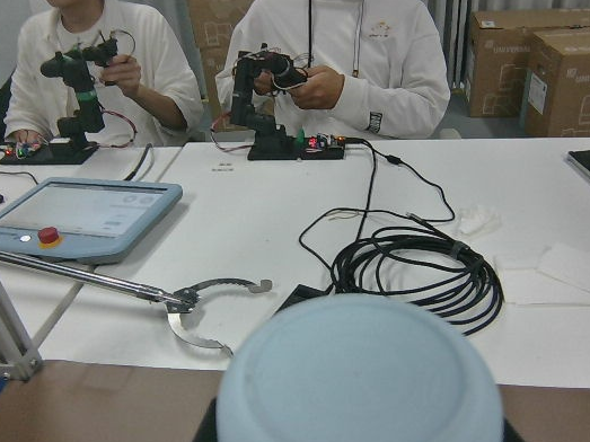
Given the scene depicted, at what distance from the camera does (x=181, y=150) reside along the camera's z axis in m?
1.155

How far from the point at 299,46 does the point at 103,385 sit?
1032 millimetres

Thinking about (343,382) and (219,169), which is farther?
(219,169)

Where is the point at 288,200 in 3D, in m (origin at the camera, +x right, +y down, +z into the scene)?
(-0.012, -0.037, 0.942)

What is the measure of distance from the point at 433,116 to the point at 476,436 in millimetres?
1312

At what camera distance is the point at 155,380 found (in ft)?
1.728

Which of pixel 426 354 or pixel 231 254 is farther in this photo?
pixel 231 254

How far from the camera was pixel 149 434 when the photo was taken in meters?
0.476

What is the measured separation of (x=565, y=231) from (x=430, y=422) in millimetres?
789

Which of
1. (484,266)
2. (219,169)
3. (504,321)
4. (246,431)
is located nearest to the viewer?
(246,431)

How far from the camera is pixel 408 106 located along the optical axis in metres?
1.294

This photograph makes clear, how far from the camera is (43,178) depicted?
1.088m

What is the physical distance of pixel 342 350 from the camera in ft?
0.383

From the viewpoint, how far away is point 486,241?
2.576ft

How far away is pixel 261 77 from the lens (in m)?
1.174

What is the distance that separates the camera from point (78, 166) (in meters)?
1.127

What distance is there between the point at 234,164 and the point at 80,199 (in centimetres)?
29.9

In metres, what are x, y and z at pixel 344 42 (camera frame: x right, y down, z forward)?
(0.123, -0.443, 1.308)

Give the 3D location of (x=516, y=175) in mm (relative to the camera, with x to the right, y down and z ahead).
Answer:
(400, -83, 939)

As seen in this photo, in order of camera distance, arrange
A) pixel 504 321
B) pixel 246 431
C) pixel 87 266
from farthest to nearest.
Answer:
pixel 87 266
pixel 504 321
pixel 246 431

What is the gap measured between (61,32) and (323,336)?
1529 millimetres

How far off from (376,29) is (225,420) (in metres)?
1.312

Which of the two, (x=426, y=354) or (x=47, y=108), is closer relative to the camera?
(x=426, y=354)
